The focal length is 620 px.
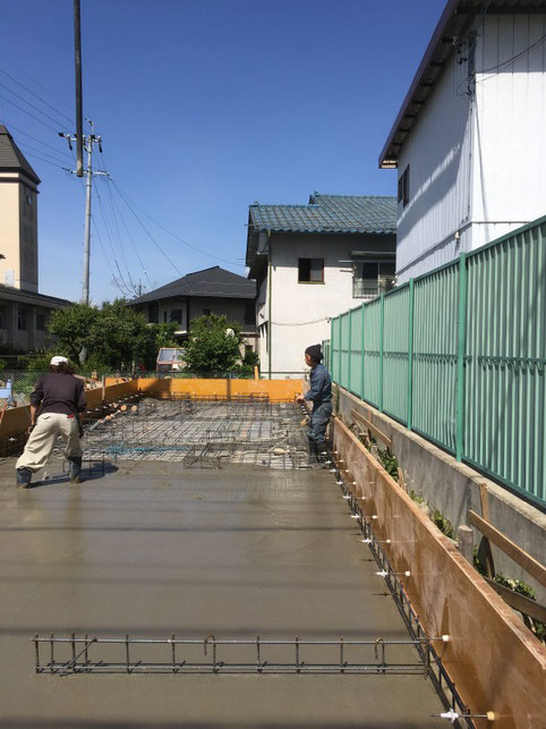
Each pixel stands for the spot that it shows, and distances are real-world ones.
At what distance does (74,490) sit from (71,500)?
534 millimetres

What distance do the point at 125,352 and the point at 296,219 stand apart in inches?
370

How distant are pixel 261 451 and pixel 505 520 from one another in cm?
706

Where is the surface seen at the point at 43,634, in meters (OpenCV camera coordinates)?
(-1.47, 1.73, 3.97)

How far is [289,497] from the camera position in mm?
7648

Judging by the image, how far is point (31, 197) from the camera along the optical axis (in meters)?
52.1

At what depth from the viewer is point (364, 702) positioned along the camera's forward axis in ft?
10.6

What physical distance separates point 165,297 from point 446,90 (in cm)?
3164

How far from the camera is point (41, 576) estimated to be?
4.95 meters

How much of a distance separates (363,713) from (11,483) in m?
6.36

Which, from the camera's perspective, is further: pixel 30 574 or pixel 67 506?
pixel 67 506

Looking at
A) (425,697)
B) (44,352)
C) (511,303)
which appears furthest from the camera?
(44,352)

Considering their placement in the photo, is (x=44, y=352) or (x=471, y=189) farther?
(x=44, y=352)

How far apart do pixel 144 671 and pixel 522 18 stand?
424 inches

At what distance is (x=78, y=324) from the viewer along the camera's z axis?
25.3 m

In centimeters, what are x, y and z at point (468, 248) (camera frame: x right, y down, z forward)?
(324, -192, 1027)

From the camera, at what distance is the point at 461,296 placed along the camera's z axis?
5180 mm

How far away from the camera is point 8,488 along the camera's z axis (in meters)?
7.87

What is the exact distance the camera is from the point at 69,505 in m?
7.08

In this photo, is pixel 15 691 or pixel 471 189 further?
pixel 471 189

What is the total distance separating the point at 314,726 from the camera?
302 cm

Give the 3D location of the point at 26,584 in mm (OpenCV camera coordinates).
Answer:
(-1904, 1698, 4781)

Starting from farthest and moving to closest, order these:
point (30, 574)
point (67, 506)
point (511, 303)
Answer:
point (67, 506) → point (30, 574) → point (511, 303)
